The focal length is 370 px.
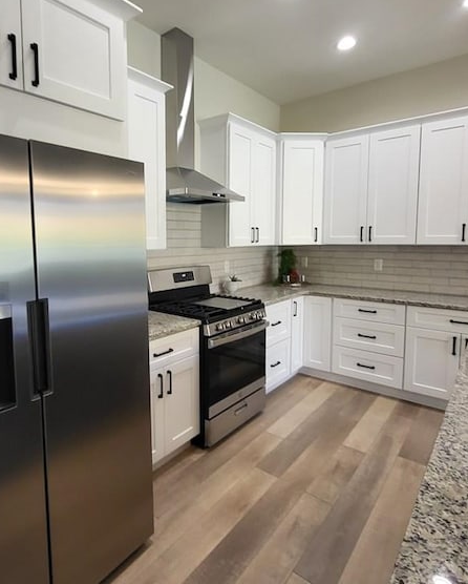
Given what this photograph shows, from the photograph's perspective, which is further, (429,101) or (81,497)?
(429,101)

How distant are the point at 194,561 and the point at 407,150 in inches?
142

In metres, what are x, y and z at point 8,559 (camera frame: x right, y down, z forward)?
(-0.77, 0.91, 1.21)

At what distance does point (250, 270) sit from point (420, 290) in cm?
170

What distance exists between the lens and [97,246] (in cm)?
142

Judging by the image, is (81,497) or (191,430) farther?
(191,430)

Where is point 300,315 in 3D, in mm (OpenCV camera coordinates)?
(653, 232, 3908)

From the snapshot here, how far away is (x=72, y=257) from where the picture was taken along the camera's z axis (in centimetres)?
133

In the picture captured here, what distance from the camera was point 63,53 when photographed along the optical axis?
1369 mm

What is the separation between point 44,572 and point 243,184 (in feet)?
10.0

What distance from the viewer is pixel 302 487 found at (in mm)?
2374

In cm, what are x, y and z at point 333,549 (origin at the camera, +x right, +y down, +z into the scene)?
(47, 127, 194)

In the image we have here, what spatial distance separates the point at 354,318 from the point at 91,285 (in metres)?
2.91

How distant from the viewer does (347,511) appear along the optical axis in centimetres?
221

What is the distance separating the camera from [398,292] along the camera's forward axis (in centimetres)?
391

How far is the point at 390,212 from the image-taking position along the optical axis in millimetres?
3707

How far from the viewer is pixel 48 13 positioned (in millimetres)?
1309

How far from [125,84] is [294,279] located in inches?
124

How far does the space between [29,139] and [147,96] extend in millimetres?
1318

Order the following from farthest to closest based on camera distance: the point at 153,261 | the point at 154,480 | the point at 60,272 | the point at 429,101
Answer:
the point at 429,101
the point at 153,261
the point at 154,480
the point at 60,272

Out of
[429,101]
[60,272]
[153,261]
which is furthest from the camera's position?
[429,101]

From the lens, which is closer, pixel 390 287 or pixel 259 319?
pixel 259 319

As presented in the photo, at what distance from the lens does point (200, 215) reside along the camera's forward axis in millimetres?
3431
